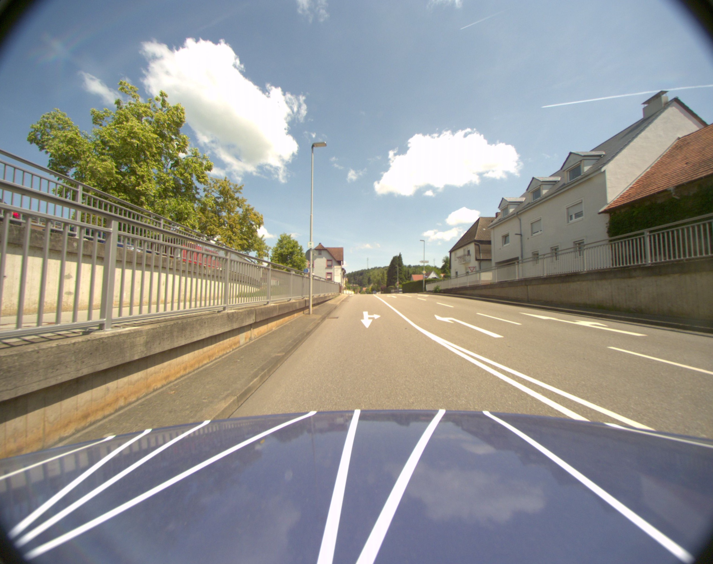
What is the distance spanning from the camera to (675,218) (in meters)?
12.9

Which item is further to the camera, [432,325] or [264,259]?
[264,259]

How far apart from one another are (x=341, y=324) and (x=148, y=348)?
765cm

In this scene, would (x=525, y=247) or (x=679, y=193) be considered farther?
(x=525, y=247)

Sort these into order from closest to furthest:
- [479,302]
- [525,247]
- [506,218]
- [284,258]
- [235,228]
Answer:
1. [479,302]
2. [235,228]
3. [525,247]
4. [506,218]
5. [284,258]

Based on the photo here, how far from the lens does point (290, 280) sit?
32.5ft

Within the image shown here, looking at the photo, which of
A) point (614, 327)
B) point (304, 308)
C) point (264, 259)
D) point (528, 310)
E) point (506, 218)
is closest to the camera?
point (614, 327)

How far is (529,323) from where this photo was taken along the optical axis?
9.24m

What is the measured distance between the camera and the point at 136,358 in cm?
292

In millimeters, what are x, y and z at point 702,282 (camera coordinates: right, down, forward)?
(9980, -61, 7256)

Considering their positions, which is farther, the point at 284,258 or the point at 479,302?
the point at 284,258

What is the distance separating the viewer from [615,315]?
948 cm

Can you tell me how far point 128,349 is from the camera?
2845 millimetres

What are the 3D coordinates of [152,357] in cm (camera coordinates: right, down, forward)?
(-258, 92, 315)

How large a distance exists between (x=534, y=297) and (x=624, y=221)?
24.9 ft

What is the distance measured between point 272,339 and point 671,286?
12498 millimetres

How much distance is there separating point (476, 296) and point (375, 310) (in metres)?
11.6

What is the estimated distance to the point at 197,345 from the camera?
157 inches

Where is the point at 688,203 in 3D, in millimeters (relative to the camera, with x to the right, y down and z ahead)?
(16459, -4047, 12466)

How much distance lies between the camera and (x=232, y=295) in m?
5.47

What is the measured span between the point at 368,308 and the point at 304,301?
5.37 metres

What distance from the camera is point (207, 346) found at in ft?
14.2

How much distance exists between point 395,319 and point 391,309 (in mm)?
3615
